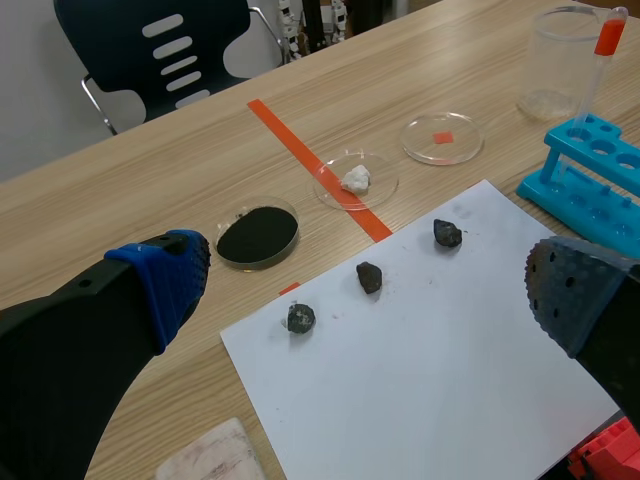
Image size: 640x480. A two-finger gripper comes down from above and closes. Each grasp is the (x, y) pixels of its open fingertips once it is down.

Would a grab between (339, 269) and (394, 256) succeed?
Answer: No

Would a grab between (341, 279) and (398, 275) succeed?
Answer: Yes

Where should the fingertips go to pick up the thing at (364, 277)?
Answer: [[347, 284], [393, 275]]

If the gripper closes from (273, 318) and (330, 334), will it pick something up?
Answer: Yes

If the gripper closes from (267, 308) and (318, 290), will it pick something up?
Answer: No

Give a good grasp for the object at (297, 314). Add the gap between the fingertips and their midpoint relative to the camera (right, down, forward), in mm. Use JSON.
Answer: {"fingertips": [[275, 334], [328, 314]], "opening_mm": 46, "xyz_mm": [-18, 63, 322]}

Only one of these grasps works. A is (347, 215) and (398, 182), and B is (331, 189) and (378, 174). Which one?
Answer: B

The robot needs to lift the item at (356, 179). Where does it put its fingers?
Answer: [[332, 184], [379, 180]]

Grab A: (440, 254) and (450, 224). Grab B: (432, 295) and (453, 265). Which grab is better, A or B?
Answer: A

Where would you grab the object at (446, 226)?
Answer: [[434, 260], [452, 219]]

